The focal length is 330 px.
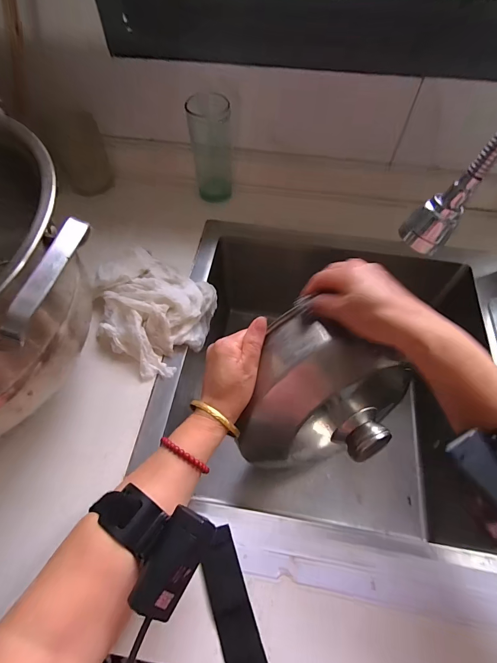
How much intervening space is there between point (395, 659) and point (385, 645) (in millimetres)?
10

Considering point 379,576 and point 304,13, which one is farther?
point 304,13

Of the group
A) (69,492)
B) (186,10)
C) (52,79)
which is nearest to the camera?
(69,492)

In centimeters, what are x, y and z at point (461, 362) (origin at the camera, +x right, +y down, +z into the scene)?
(15.4, 2.2, 23.9)

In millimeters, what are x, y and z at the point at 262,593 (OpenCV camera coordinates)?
(12, 224, 285)

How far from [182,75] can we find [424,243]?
56.8cm

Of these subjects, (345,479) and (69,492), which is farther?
(345,479)

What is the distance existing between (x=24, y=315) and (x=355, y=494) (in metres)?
0.506

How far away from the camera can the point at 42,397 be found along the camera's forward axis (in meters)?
0.296

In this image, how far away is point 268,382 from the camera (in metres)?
0.338

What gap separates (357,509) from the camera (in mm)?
504

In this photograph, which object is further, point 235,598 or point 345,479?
point 345,479

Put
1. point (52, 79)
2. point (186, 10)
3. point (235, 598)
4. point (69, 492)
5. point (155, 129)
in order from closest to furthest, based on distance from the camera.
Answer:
point (235, 598)
point (69, 492)
point (186, 10)
point (52, 79)
point (155, 129)

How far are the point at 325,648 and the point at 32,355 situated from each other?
1.101ft

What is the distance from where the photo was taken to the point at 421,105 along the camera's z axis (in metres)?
0.438

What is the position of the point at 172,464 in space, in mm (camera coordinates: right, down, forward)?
(-69, 119, 298)

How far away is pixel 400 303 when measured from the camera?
0.885 feet

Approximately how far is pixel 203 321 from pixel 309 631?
0.330 metres

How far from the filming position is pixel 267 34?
401 mm

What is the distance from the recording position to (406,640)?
0.269 metres

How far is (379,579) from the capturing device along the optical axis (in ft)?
0.949

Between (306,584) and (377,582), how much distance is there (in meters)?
0.062

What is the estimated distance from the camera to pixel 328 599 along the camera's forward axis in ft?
0.938
